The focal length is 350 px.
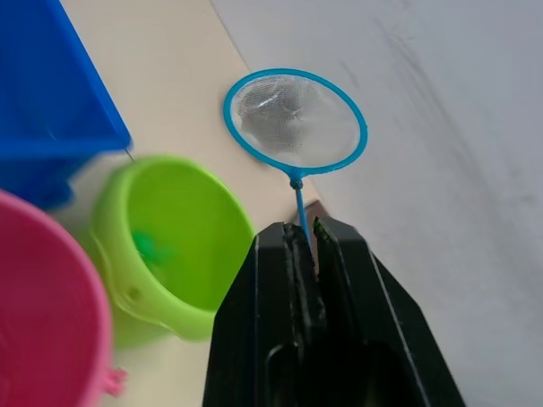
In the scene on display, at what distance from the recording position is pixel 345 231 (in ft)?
0.252

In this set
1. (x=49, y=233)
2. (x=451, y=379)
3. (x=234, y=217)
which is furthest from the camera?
(x=234, y=217)

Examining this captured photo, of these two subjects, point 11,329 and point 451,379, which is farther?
point 11,329

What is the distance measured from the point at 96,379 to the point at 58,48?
22.4 cm

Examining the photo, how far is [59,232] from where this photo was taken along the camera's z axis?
0.524ft

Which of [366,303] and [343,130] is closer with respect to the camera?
[366,303]

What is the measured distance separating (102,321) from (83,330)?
0.011m

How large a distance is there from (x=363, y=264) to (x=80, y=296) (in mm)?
148

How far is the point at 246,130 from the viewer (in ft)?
0.558

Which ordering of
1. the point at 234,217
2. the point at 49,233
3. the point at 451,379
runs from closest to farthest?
the point at 451,379, the point at 49,233, the point at 234,217

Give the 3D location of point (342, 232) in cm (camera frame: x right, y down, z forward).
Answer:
(1.5, 0.6, 7.6)

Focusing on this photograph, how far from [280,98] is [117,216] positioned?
0.108 metres

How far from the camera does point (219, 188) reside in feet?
0.839

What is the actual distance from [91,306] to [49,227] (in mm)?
41

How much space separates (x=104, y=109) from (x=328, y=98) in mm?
148

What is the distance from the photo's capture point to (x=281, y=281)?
0.065 metres

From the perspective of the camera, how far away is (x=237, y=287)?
66 mm

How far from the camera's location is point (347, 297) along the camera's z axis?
6.1 centimetres

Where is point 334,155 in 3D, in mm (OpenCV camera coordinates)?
(32, -24, 179)

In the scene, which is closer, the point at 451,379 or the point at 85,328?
the point at 451,379

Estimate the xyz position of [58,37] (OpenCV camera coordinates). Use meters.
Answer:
(-0.151, -0.118, 0.247)

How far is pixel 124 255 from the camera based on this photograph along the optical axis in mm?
188

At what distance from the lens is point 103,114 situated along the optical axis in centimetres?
23.3
